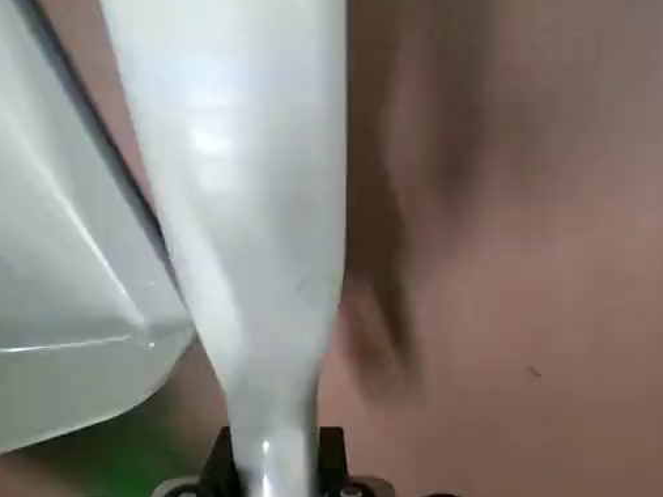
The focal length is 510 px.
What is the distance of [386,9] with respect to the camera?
0.428 feet

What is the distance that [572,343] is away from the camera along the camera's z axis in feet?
0.68

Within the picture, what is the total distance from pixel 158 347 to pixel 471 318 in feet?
0.40

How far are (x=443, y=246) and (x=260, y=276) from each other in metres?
0.09

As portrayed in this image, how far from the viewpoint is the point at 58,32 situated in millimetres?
128

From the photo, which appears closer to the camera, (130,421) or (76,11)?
(76,11)

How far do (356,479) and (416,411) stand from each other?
0.408 ft

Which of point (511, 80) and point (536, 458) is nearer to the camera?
point (511, 80)

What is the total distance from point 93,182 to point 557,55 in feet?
0.45

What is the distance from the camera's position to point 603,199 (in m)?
0.17

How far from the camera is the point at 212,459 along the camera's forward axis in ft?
0.41

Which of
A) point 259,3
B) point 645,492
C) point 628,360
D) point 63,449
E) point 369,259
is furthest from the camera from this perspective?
point 645,492

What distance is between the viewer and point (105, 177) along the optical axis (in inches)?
6.00

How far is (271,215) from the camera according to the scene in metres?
0.10

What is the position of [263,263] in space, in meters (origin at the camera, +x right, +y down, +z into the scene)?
(-0.014, 0.003, 0.103)

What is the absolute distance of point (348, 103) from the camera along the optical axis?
0.15 metres

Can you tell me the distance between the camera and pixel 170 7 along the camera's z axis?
80 mm

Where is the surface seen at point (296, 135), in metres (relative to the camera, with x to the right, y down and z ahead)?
(-0.007, -0.021, 0.094)

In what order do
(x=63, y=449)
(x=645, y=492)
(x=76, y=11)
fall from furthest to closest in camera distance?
(x=645, y=492)
(x=63, y=449)
(x=76, y=11)

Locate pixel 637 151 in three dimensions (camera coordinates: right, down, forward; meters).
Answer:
(0.092, -0.029, 0.157)

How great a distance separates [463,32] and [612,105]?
50 millimetres

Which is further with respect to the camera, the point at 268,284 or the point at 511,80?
the point at 511,80

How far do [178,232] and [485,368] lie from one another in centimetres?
15.9
